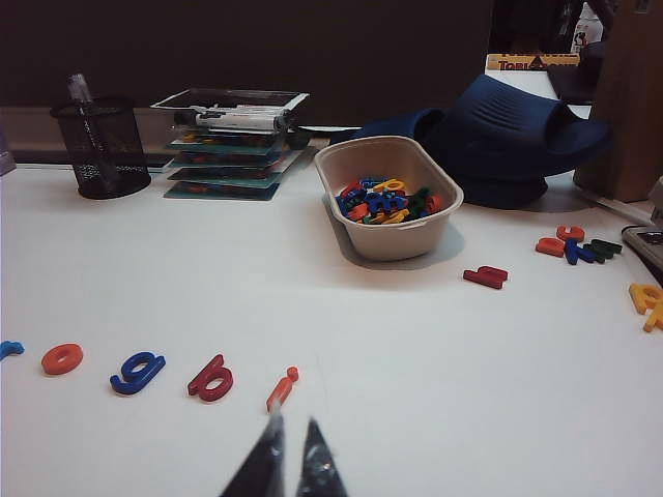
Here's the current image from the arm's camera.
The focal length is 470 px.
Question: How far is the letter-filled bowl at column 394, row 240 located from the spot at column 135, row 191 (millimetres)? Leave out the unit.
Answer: 351

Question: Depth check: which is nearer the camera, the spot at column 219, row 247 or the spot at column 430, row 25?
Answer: spot at column 219, row 247

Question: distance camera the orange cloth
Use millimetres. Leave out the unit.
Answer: orange cloth not visible

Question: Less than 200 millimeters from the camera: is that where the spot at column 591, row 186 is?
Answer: no

